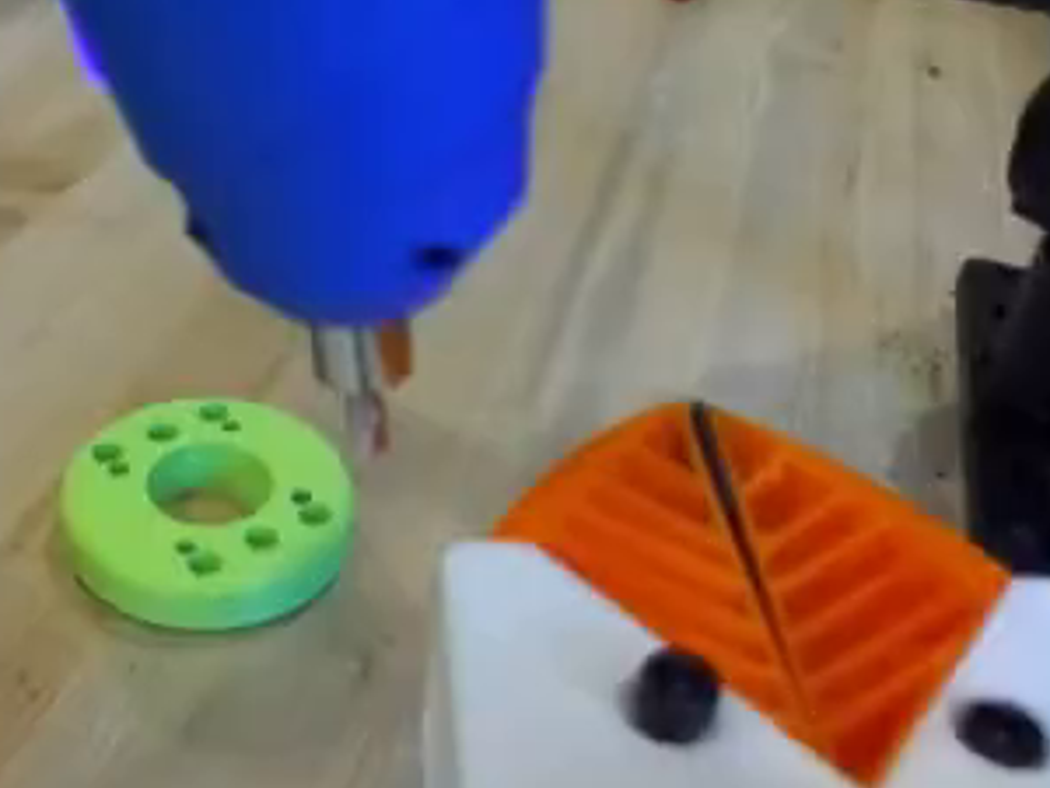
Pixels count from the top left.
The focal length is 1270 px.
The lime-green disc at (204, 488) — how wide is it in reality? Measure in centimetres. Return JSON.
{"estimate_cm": 8.5}
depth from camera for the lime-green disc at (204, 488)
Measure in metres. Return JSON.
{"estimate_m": 0.403}
